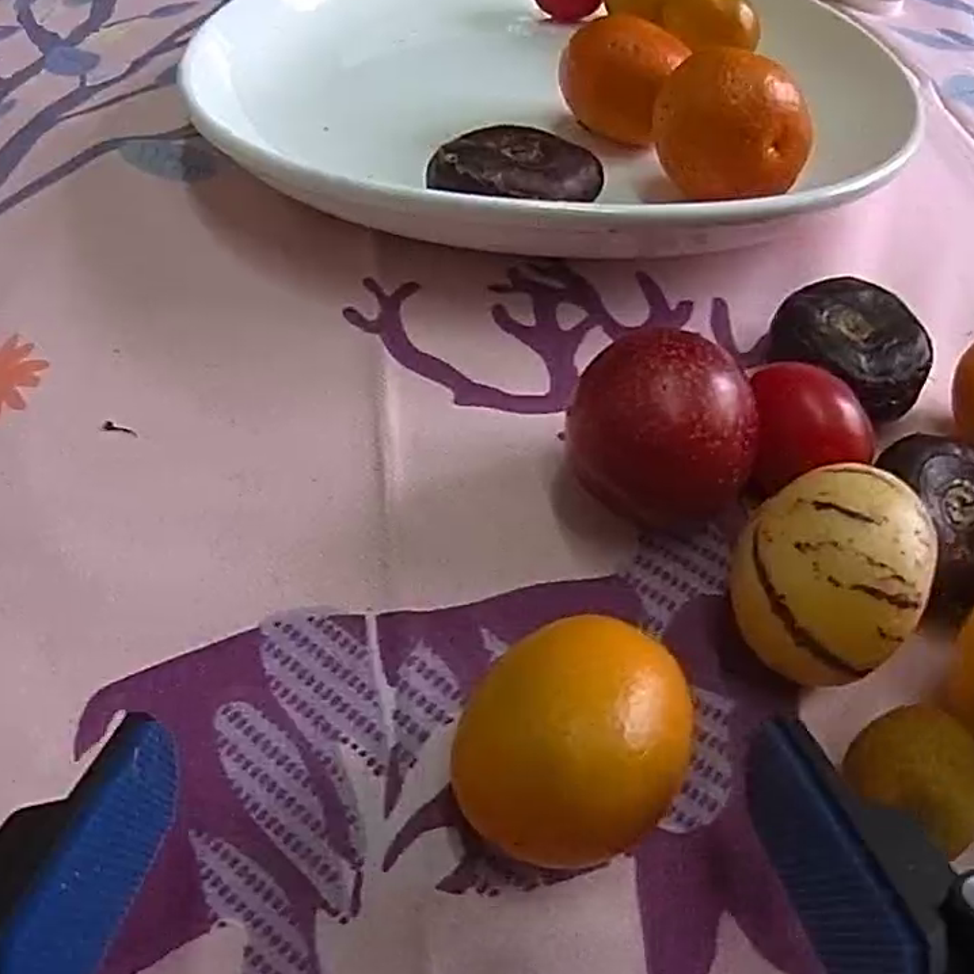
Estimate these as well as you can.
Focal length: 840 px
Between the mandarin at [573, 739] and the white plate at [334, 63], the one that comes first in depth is the mandarin.
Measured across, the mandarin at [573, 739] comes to 1.4 in.
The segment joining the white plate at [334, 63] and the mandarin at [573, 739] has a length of 10.8 in.
